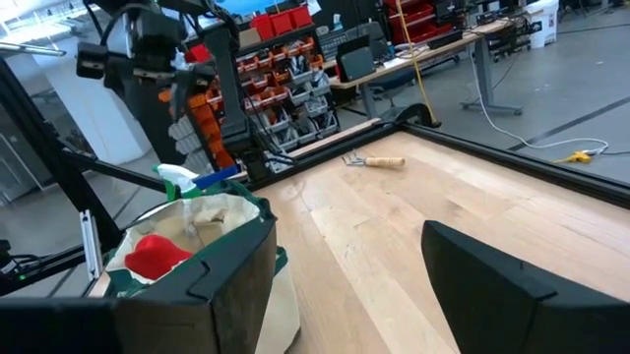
more remote of point (538, 92) and point (492, 313) = point (538, 92)
closest between point (548, 143) and point (8, 163) = point (548, 143)
camera-to-point (143, 201) distance (m) = 3.75
dist point (455, 88) to point (492, 313) (m) = 4.52
distance point (8, 163) to point (548, 143) (m) = 6.67
